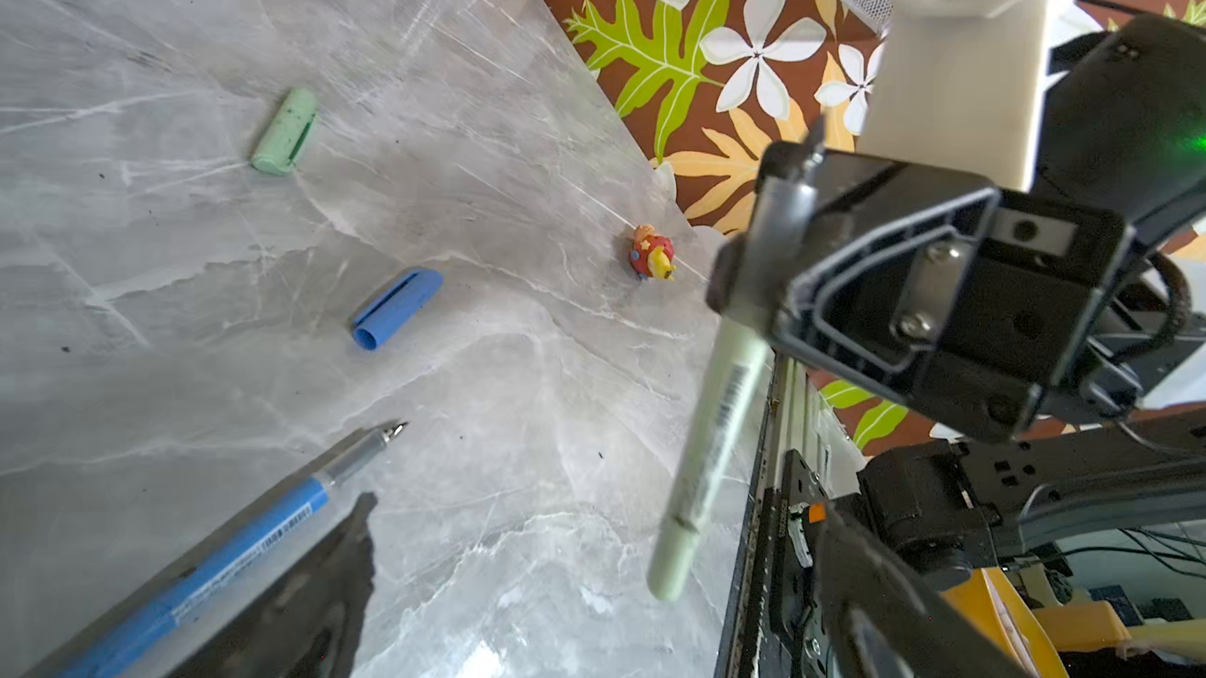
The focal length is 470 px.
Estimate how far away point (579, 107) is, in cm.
55.2
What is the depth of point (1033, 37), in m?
0.13
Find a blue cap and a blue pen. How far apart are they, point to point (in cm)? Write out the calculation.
Blue cap: at (417, 286), depth ≈ 25.4 cm
Blue pen: at (174, 604), depth ≈ 13.9 cm
Offset across the image ≈ 9.0 cm
Depth offset = 25.4 - 13.9 = 11.5 cm
Distance = sqrt(offset across the image^2 + depth offset^2) = sqrt(9.0^2 + 11.5^2) = 14.6 cm
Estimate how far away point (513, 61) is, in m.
0.49
